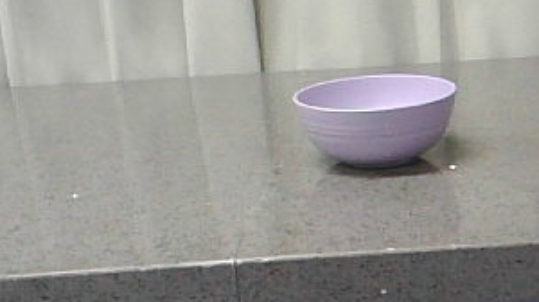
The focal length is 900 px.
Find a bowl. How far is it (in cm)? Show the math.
Position in the image: (374, 123)
Endpoints: (306, 127), (449, 115)
Span in the image = sqrt((449 - 306)^2 + (127 - 115)^2) = 144 px
Physical span: about 11.2 cm
Depth = focal length * physical span / span in the image = 900 * 11.2 / 144 = 70.0 cm
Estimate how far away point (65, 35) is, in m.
1.161
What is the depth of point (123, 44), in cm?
115.8
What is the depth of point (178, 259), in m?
0.559
